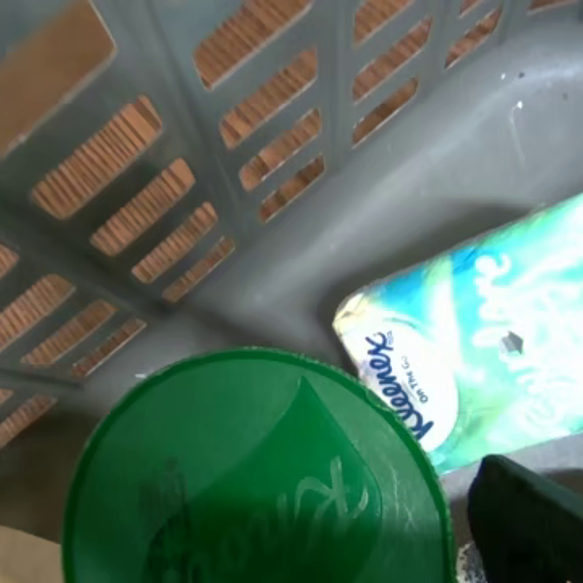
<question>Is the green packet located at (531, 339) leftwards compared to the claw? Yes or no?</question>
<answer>No.</answer>
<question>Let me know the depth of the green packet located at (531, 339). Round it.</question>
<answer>About 12 centimeters.</answer>
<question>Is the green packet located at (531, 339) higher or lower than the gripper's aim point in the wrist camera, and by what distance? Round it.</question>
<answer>Up by 1 centimeter.</answer>
